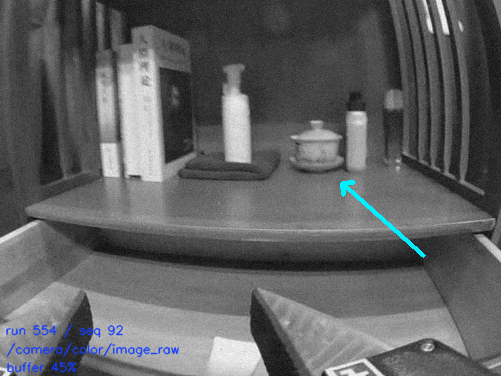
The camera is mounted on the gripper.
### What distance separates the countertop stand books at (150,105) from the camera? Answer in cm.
44.5 cm

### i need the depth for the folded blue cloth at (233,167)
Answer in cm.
48.0 cm

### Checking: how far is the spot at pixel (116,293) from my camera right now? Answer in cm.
34.2 cm

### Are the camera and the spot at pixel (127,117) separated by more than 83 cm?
no

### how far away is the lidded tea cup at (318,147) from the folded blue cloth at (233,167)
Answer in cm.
12.9 cm

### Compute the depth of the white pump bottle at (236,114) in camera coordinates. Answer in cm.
50.6 cm

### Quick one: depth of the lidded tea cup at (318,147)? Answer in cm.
49.0 cm

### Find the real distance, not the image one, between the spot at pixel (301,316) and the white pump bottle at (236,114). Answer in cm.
42.6 cm

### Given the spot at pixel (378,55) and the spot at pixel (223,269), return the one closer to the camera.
the spot at pixel (223,269)

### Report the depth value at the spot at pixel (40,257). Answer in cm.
33.0 cm

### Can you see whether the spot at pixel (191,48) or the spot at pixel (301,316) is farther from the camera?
the spot at pixel (191,48)

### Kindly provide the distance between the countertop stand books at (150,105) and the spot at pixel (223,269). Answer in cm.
27.6 cm

